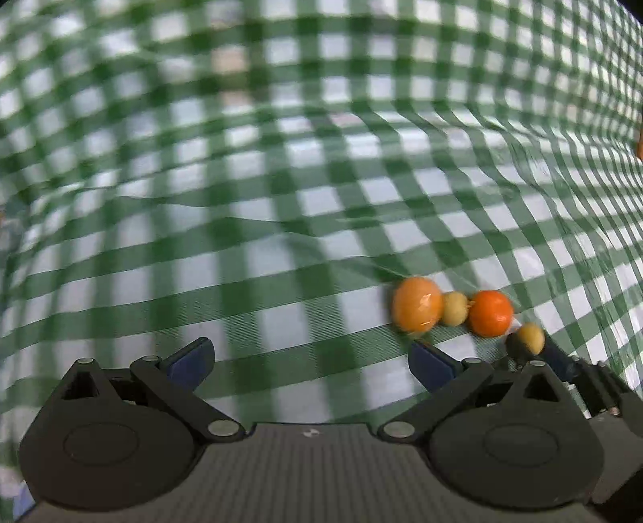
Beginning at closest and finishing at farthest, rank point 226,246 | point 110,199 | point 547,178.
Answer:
point 226,246, point 110,199, point 547,178

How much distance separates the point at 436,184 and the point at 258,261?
19.7 centimetres

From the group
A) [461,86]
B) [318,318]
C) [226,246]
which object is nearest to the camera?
[318,318]

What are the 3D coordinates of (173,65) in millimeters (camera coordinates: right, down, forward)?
(-158, -228, 251)

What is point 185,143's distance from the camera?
1.000ft

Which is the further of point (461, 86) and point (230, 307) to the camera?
point (461, 86)

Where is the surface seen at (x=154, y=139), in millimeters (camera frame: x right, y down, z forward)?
(-195, -158, 305)

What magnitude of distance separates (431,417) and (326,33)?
368 mm

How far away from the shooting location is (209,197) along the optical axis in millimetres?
264

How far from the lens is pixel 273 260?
0.774ft

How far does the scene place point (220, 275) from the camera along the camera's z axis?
9.01 inches

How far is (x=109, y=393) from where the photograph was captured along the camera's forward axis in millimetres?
64

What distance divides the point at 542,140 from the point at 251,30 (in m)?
0.429

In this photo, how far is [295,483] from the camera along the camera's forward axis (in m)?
0.044

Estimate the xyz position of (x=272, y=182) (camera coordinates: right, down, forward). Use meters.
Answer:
(-0.039, -0.082, 0.275)

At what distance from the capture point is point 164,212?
252 millimetres

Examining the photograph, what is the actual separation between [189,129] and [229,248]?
0.609ft

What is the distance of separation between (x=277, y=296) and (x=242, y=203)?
9.7cm

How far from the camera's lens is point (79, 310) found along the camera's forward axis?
0.659 ft

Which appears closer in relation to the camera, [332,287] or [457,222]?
[332,287]

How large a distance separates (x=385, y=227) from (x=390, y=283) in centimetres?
5.5

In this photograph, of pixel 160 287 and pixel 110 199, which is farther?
pixel 110 199

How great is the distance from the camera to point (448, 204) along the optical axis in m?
0.271
